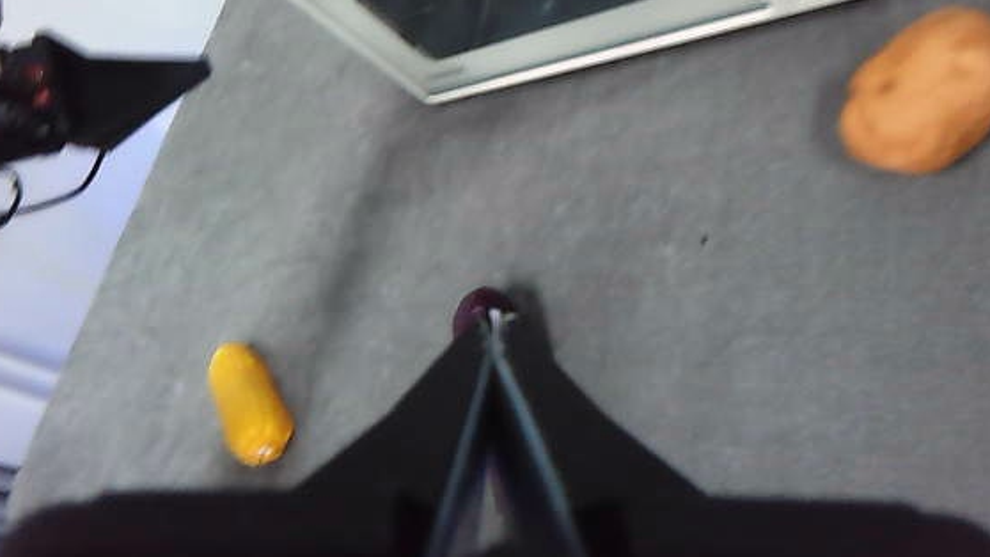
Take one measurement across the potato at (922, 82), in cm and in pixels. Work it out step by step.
Physical size ≈ 6.7 cm
Edge pixels: (887, 41), (977, 146)
Size in the image = sqrt((977 - 887)^2 + (146 - 41)^2) = 138 px
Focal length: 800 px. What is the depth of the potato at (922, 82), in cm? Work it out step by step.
Depth = focal length * physical size / size in the image = 800 * 6.7 / 138 = 38.8 cm
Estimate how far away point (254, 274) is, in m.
0.757
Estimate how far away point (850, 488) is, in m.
0.369
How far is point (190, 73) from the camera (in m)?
0.526
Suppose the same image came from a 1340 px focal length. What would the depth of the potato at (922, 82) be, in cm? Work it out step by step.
Depth = focal length * physical size / size in the image = 1340 * 6.7 / 138 = 65.1 cm
